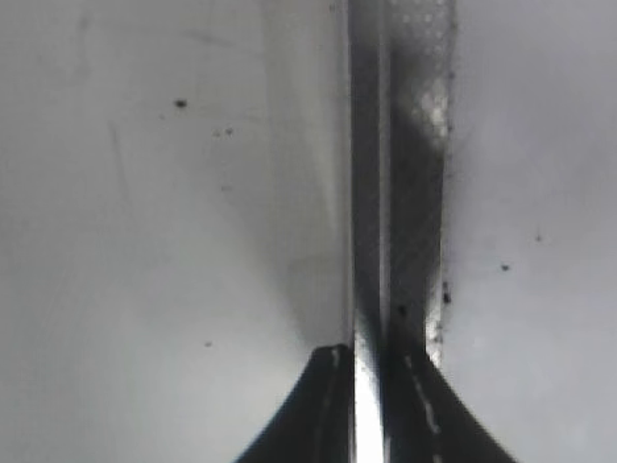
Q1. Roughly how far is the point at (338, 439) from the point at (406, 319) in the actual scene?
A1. 3.3cm

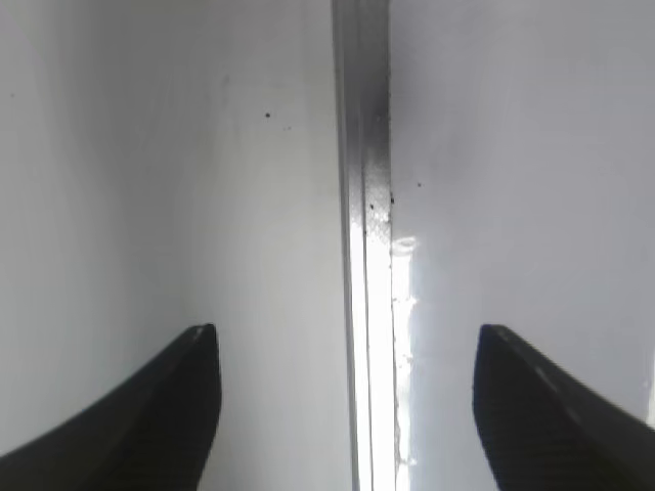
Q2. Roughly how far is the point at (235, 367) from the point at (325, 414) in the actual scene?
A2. 4.6cm

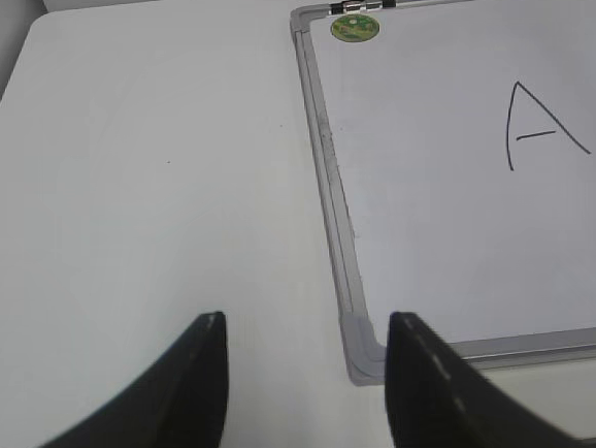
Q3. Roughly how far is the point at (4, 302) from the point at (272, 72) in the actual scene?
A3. 34.2cm

